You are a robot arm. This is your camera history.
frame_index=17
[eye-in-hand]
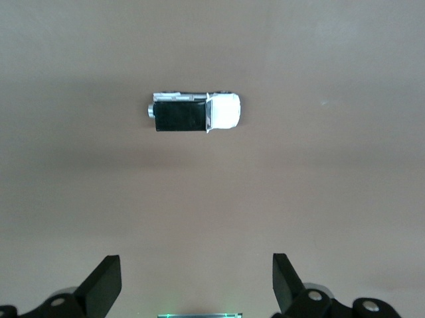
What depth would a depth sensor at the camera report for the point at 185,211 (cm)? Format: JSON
{"estimate_cm": 47.1}
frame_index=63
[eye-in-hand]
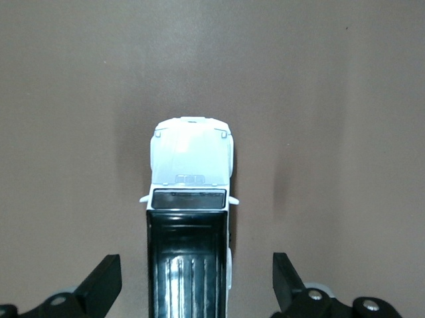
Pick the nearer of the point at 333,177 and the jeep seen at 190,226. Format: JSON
{"estimate": "jeep seen at 190,226"}
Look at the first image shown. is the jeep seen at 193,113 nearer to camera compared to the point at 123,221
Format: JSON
{"estimate": true}
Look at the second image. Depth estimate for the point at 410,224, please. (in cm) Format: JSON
{"estimate_cm": 18.5}
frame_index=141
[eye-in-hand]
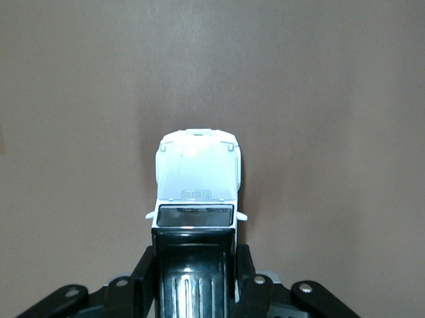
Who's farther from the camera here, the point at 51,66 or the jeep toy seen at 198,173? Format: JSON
{"estimate": "point at 51,66"}
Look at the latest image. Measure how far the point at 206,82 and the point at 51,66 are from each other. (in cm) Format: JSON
{"estimate_cm": 10.5}
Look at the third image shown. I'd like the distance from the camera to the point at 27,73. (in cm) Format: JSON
{"estimate_cm": 17.4}
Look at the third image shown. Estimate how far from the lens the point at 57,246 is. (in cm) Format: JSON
{"estimate_cm": 18.5}
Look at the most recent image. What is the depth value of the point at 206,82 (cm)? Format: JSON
{"estimate_cm": 16.9}
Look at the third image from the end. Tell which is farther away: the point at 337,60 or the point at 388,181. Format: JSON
{"estimate": "point at 388,181"}
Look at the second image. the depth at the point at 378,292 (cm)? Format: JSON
{"estimate_cm": 19.0}
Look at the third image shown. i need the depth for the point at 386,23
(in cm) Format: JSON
{"estimate_cm": 16.1}
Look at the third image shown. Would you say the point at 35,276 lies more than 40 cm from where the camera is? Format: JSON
{"estimate": false}
